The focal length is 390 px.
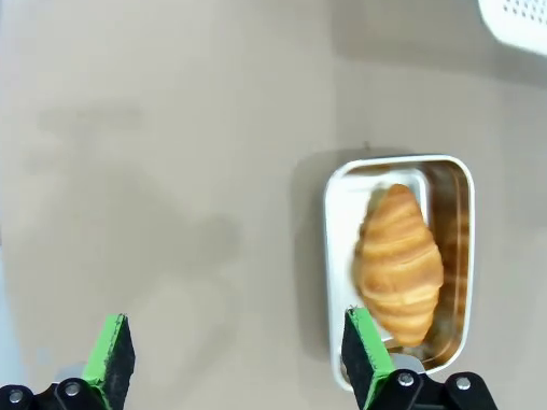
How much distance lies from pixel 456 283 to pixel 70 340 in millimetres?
337

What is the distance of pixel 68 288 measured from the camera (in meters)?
0.289

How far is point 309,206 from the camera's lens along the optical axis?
0.318 meters

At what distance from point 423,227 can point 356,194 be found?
0.062m

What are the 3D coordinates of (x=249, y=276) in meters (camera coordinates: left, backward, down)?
(0.020, -0.316, 0.058)

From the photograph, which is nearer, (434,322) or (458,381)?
(458,381)

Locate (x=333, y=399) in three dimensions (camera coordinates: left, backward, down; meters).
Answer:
(-0.060, -0.345, 0.188)

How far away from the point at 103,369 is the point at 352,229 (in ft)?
0.841

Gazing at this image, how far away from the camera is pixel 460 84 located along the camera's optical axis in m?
0.333

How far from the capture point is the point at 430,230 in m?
0.305

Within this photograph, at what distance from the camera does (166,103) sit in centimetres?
28.8

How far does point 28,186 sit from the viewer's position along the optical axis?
274 millimetres

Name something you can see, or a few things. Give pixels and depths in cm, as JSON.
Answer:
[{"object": "croissant", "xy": [397, 262], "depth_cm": 29.0}, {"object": "pan", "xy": [333, 276], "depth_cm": 30.7}]

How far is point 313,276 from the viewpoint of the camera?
326mm

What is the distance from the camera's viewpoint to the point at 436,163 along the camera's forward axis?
0.949 ft

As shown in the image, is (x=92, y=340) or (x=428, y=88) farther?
(x=428, y=88)

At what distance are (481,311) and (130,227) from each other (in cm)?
35.6

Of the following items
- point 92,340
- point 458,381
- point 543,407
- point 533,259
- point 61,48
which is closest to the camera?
point 458,381
